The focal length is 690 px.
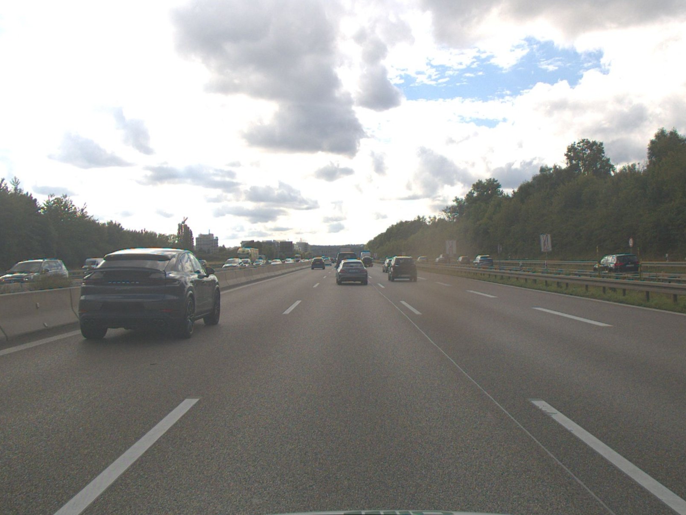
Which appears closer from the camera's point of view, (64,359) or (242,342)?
(64,359)

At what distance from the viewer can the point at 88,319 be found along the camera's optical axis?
10.6 meters

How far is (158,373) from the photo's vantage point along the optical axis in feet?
30.4

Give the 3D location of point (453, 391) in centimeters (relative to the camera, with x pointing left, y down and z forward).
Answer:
(-125, 144, 781)

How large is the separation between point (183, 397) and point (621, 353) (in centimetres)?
675

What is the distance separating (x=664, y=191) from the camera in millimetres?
63047

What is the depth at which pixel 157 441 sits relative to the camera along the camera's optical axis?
5.80 meters

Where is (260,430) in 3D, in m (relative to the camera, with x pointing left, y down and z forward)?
(0.73, 1.45, 6.13)

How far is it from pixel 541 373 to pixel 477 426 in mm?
3153

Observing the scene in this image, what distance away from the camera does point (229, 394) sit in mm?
7744

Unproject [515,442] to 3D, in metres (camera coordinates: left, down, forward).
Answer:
(-1.41, 1.44, 5.64)

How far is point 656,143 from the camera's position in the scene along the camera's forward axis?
77.2m

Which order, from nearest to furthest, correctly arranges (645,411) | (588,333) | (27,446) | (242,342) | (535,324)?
(27,446) < (645,411) < (242,342) < (588,333) < (535,324)

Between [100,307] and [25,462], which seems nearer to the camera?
[25,462]

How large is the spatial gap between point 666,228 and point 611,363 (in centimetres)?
5312

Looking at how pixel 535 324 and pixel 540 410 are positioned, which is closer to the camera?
pixel 540 410

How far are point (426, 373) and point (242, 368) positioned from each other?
8.31 ft

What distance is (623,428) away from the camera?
6.01 metres

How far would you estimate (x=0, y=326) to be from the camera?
12.9 meters

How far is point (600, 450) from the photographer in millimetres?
5344

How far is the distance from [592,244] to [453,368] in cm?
7094

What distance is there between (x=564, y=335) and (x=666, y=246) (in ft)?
166

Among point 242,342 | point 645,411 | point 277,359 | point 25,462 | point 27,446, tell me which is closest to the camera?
point 25,462
